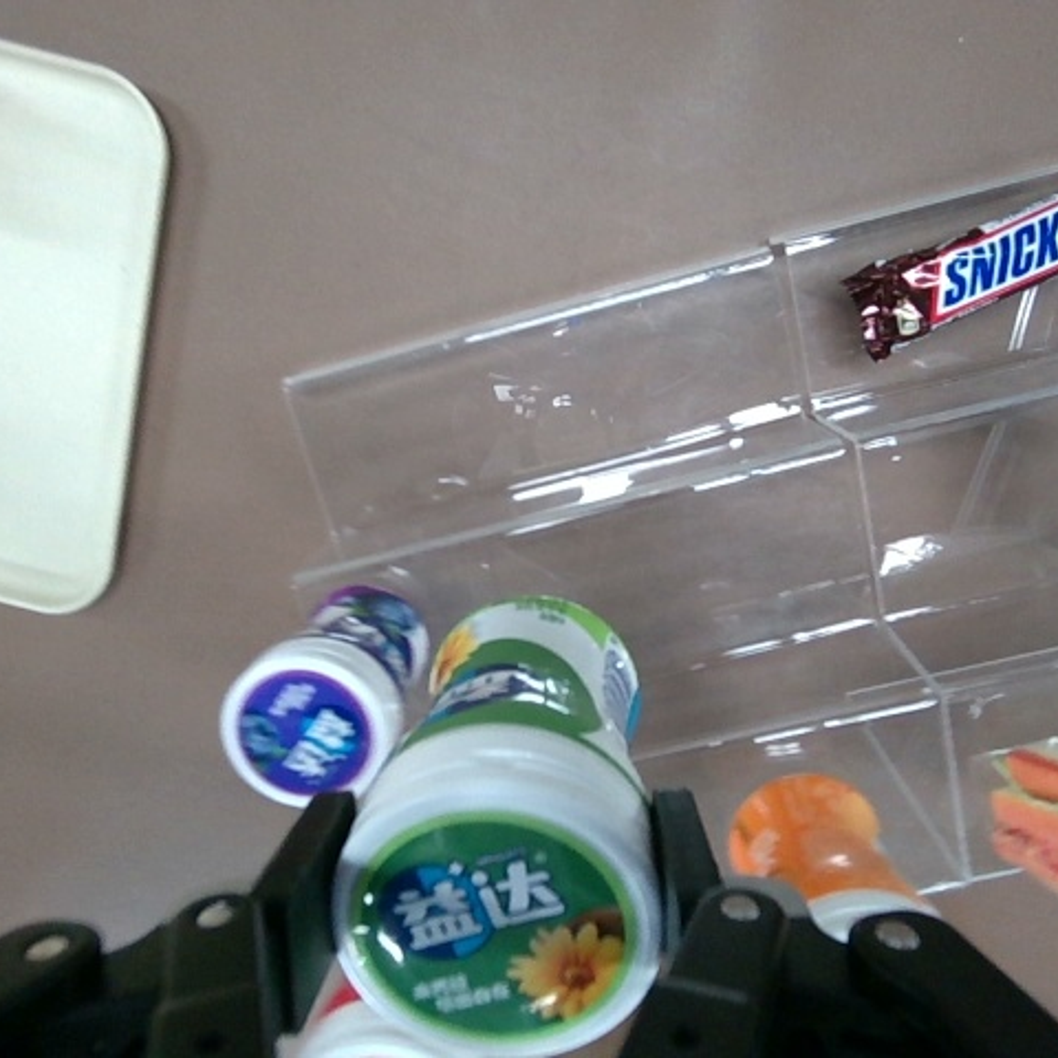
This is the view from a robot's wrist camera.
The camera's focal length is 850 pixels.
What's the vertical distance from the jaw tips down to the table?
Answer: about 28.1 cm
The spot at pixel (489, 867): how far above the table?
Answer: about 30.5 cm
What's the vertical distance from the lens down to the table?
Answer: about 42.0 cm
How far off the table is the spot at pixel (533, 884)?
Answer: about 30.5 cm
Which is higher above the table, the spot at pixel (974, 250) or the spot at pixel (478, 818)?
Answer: the spot at pixel (478, 818)
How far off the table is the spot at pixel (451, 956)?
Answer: about 30.5 cm
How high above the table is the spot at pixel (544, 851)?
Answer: about 30.5 cm
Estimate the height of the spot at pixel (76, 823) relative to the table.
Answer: about 0.0 cm
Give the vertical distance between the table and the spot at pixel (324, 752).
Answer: about 17.0 cm
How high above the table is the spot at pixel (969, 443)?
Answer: about 0.0 cm
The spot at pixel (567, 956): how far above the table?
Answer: about 30.5 cm
